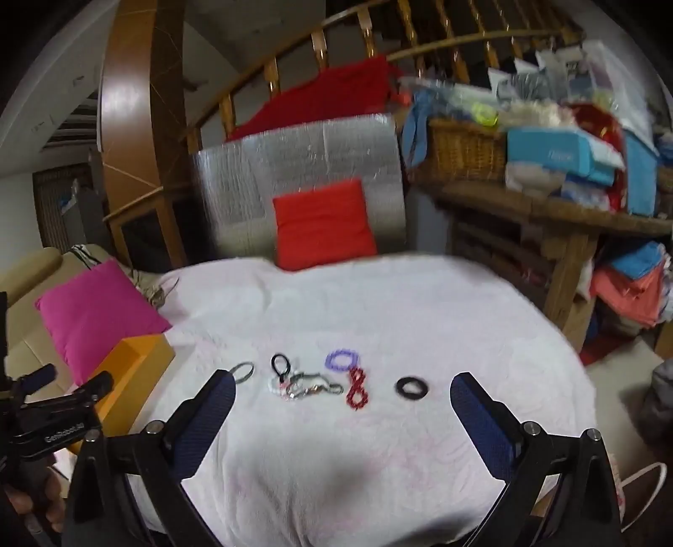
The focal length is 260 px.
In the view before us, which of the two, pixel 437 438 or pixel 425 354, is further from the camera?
pixel 425 354

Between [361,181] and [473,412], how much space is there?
3.850 ft

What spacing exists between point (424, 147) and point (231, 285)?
763 millimetres

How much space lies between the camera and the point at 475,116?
0.571m

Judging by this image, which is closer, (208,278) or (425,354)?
(425,354)

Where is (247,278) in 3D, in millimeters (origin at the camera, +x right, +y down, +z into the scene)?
(-301, -59, 800)

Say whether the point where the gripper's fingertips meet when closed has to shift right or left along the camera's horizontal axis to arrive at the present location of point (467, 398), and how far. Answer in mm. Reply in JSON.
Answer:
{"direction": "right", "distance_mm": 50}

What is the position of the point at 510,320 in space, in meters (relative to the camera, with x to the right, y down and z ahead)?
(0.363, 0.051, 0.463)

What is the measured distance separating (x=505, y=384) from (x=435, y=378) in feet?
0.384

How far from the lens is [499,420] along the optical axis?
2.60 inches

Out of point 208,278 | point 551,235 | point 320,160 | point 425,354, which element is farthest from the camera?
point 320,160

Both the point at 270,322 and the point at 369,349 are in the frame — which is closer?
the point at 369,349

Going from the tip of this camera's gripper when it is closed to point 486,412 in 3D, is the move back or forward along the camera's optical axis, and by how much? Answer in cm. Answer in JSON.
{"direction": "back", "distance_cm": 5.7}

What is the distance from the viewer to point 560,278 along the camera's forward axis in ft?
1.667

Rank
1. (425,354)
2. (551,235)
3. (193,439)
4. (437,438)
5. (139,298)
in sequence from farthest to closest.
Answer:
1. (139,298)
2. (551,235)
3. (425,354)
4. (437,438)
5. (193,439)

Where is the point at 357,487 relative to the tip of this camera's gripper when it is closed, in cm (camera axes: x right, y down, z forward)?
(1.9, 18.7, 11.2)

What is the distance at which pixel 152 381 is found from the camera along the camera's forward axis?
0.423m

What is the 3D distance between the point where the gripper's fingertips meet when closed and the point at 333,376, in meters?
0.298

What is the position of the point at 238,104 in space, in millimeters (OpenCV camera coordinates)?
(-525, -988, 986)

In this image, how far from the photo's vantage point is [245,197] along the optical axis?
112.0 centimetres

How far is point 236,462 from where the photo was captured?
0.926ft

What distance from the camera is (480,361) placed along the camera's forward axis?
1.257 feet

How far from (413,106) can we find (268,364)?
34.09 inches

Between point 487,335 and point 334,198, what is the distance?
863mm

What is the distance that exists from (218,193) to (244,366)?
38.69 inches

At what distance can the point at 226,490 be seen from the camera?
0.242 m

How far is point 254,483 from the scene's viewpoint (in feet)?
0.830
